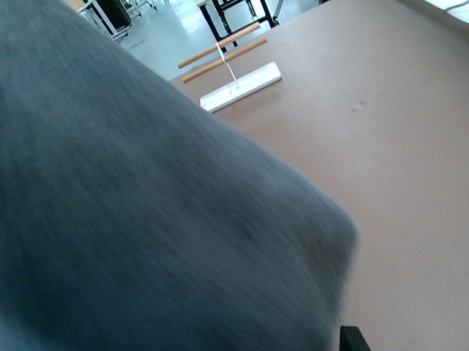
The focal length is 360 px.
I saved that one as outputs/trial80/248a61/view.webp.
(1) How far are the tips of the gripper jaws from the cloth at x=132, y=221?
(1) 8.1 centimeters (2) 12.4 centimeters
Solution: (1) 8.1 centimeters
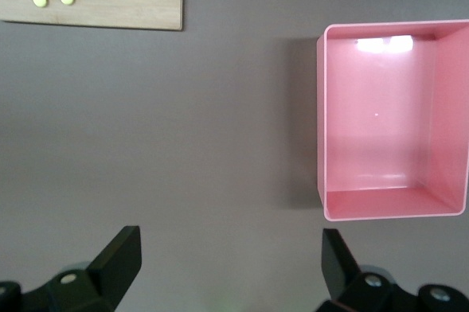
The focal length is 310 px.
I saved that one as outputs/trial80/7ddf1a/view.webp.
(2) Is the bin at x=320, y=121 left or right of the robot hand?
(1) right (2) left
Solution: (1) right
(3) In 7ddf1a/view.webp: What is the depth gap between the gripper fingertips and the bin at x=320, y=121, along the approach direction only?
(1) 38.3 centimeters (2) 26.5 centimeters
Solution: (1) 38.3 centimeters
